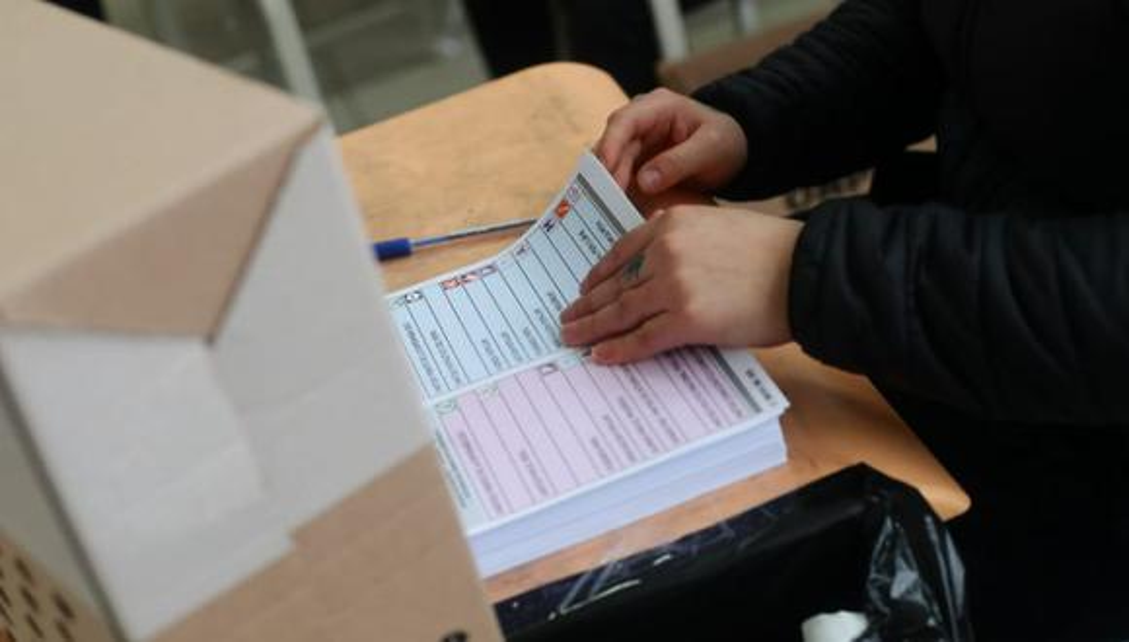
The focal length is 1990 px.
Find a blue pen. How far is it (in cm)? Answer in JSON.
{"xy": [442, 238], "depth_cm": 138.4}
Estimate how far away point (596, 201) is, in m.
1.322
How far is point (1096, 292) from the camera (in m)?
1.120
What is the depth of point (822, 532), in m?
1.115
